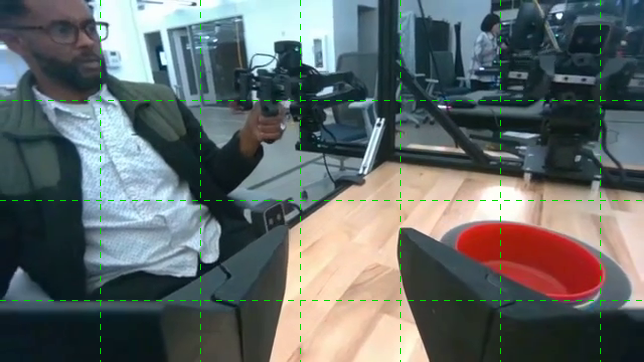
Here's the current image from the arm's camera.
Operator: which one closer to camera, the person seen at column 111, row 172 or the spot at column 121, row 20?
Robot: person seen at column 111, row 172
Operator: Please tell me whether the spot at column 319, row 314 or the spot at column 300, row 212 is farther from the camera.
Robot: spot at column 300, row 212
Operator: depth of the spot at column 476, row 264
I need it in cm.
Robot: 8
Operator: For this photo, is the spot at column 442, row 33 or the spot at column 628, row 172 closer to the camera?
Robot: spot at column 628, row 172
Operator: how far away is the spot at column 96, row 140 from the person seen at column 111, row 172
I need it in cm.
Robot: 7
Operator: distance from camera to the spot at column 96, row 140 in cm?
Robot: 65
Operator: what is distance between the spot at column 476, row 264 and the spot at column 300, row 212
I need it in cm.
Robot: 49
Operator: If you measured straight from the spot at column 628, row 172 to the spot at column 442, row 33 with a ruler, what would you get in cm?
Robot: 395
